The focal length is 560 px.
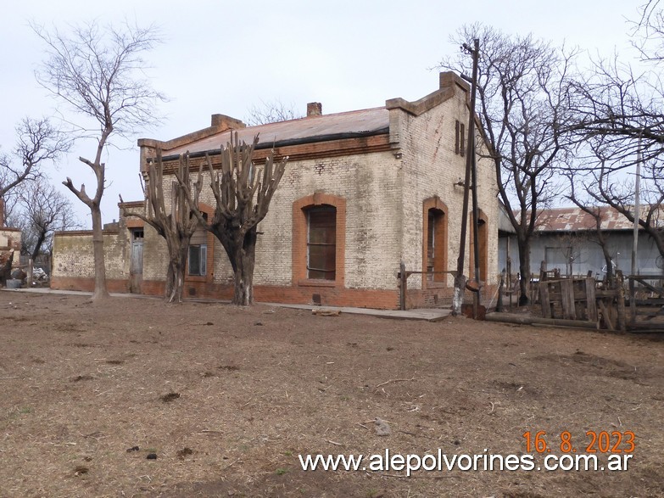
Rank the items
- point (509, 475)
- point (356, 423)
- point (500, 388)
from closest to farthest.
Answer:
point (509, 475), point (356, 423), point (500, 388)

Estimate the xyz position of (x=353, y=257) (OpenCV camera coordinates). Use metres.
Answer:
(0.59, 0.23, 15.53)

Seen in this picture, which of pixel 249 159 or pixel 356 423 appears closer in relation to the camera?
pixel 356 423

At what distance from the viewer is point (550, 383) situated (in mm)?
6770

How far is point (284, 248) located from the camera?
16.8m

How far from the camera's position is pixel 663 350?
9.46 metres

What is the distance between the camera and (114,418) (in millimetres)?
5047

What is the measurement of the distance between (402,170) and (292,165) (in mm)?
3601

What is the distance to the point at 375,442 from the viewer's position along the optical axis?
4.60 m

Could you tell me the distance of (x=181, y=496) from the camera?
355 cm

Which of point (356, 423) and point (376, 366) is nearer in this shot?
point (356, 423)

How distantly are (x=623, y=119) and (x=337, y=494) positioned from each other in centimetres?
692

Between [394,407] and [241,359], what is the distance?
9.81 feet

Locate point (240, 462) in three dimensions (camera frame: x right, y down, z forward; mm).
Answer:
(-671, 1566, 4109)

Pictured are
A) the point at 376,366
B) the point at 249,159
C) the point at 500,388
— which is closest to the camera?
the point at 500,388

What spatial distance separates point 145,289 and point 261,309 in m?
7.23

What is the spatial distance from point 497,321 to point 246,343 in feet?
21.5

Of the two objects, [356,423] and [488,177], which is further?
[488,177]

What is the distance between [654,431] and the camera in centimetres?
495

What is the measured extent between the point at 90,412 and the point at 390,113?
11719mm

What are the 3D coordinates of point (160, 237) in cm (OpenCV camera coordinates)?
(-603, -39, 1975)

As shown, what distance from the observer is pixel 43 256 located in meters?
39.8

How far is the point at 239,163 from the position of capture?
52.4ft
